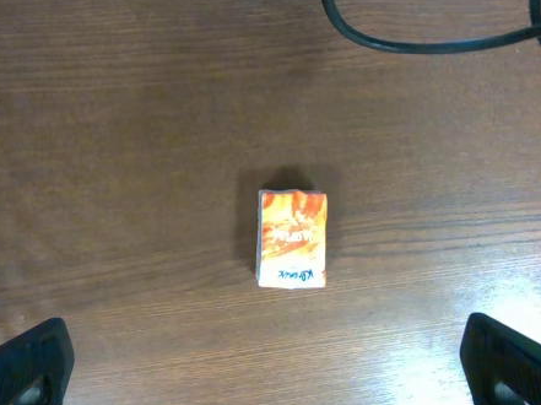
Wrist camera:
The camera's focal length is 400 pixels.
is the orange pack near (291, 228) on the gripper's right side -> Yes.
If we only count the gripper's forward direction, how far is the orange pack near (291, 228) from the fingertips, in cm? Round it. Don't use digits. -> Nineteen centimetres.
